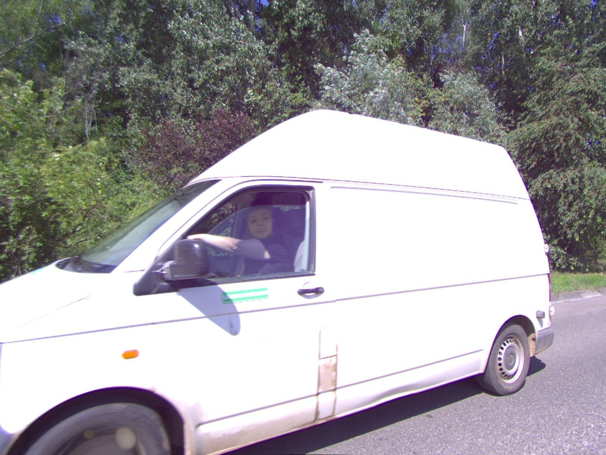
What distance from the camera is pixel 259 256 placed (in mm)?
2304

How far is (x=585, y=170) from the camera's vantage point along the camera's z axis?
13506 mm

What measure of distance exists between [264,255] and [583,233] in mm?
16929

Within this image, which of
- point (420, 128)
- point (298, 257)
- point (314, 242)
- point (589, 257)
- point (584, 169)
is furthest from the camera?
point (589, 257)

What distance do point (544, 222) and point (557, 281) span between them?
629 millimetres

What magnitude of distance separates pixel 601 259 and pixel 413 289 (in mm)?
19134

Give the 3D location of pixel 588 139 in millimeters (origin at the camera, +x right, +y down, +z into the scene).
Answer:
(12624, -3735, 16218)

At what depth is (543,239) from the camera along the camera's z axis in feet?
12.9

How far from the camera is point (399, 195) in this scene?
296 centimetres

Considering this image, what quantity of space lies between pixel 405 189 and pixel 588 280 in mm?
10113

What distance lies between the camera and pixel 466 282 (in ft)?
10.4

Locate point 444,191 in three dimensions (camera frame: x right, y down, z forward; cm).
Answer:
(125, -30, 327)

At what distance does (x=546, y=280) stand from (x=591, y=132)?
1618 centimetres

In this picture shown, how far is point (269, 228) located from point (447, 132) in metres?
2.05

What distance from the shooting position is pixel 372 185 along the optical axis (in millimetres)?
2780

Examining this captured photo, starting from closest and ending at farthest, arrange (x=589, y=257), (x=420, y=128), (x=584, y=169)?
(x=420, y=128), (x=584, y=169), (x=589, y=257)

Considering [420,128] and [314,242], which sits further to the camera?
[420,128]

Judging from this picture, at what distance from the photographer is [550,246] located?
3.99 meters

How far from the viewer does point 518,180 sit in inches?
154

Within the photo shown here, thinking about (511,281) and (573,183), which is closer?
(511,281)

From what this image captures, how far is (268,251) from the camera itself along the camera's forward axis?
2.31m

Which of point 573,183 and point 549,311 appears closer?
point 549,311

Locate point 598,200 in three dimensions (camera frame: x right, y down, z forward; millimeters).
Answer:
(10936, -952, 13553)
